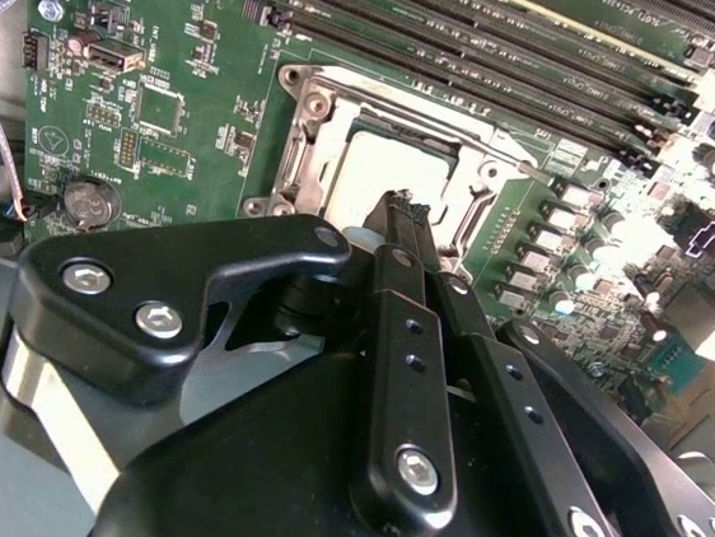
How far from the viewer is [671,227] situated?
0.662 feet

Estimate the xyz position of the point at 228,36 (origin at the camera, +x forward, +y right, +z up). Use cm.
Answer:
(17.6, -4.6, 8.2)

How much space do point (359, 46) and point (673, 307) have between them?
0.17 metres

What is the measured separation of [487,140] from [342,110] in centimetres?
5.5

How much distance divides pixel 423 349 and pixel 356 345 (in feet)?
0.05

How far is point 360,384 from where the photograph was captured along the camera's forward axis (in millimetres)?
82

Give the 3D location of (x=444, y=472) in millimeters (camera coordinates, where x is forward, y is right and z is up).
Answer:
(66, 11, -27)

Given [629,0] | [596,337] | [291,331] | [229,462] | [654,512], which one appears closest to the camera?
[229,462]

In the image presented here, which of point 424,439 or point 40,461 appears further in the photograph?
point 40,461

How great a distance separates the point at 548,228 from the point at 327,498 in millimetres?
165

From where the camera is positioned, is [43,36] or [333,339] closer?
[333,339]

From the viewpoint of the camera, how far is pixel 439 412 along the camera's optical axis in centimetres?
7.5

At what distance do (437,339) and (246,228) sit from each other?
0.144ft

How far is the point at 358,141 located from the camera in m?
0.18

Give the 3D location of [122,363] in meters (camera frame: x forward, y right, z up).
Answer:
(0.067, -0.031, -0.013)

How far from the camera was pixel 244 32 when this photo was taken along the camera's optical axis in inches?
6.88

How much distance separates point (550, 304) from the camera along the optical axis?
223mm

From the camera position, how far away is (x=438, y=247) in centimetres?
20.7

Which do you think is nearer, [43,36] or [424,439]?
[424,439]

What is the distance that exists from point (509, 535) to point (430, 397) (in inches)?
0.84

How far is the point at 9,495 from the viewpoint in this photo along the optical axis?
15.2cm

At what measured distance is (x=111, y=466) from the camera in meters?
0.06

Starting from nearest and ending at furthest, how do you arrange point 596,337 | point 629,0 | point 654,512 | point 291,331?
point 654,512 < point 291,331 < point 629,0 < point 596,337
